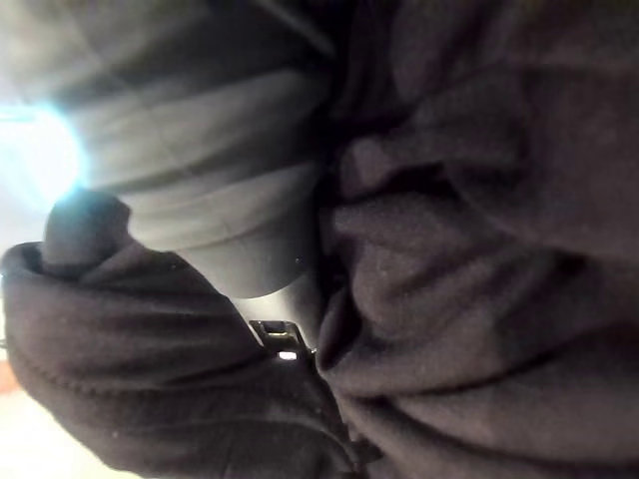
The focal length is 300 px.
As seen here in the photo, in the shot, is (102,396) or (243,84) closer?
(243,84)

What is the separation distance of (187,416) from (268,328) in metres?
0.04

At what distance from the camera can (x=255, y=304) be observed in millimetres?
72

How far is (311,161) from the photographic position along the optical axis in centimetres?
6.2

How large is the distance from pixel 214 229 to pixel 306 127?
0.092 ft

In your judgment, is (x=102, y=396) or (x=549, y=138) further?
(x=102, y=396)

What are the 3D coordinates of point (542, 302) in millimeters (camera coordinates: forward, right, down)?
(53, 40, 9)

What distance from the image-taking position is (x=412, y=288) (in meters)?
0.06

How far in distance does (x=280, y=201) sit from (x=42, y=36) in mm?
42

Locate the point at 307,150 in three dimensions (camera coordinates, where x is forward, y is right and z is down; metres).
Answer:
(0.062, -0.001, -0.020)

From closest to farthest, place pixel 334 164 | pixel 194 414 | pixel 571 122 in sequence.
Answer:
1. pixel 571 122
2. pixel 334 164
3. pixel 194 414

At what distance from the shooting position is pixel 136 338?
0.08 metres

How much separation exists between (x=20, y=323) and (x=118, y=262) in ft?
0.10

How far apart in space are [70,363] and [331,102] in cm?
9.3

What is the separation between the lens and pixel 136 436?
8.6cm

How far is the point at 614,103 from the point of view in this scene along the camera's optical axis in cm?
3.5

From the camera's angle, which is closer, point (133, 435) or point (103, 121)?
point (103, 121)

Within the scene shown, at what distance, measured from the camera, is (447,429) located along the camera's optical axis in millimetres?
63

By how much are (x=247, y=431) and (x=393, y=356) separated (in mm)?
60

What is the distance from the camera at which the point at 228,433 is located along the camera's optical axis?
9.4cm

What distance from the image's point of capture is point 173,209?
0.06m

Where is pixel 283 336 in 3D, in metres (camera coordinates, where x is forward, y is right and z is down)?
(0.082, -0.008, 0.023)

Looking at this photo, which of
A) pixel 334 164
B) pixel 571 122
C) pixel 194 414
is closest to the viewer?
pixel 571 122
